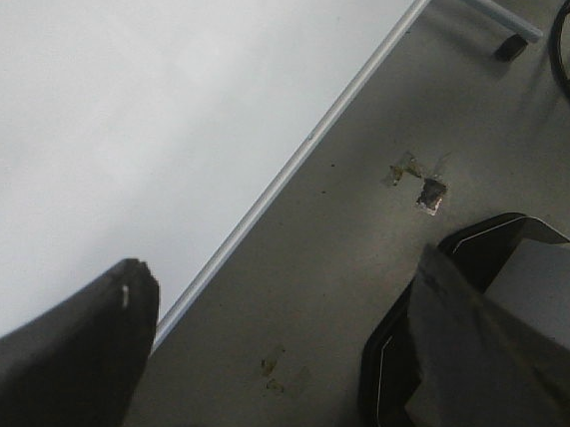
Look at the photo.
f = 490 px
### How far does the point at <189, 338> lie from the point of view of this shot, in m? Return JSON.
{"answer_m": 1.086}

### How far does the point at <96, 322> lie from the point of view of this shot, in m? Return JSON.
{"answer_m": 0.087}

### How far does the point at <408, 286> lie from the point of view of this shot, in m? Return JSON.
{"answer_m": 1.068}

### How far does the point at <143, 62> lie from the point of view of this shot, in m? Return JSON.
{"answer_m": 0.319}

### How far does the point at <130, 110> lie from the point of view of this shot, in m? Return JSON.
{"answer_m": 0.328}

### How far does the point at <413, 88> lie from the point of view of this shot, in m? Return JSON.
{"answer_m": 1.140}

